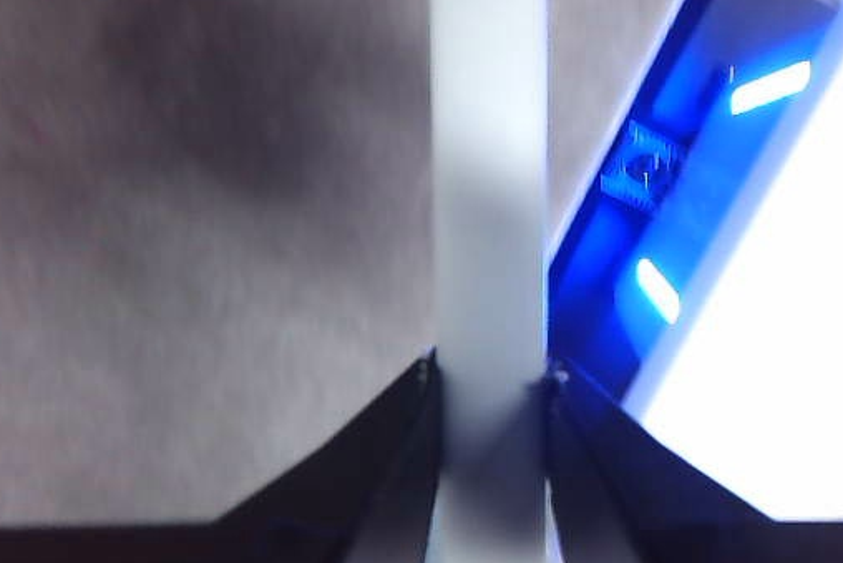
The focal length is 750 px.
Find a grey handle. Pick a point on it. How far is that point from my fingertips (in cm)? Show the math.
Where the fingertips would meet: at (491, 377), depth ≈ 13.3 cm
Grey handle: at (490, 158), depth ≈ 11.1 cm
Ahead = object depth − fingertip depth = 11.1 − 13.3 = -2.2 cm
Right of the fingertips ≈ 0.0 cm
Down from the fingertips ≈ -3.7 cm
Total distance = √(ahead² + right² + down²) = √((-2.2)² + 0.0² + (-3.7)²) = 4.3 cm
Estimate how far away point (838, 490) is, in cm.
25.2
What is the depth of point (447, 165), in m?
0.11
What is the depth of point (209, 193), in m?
0.22
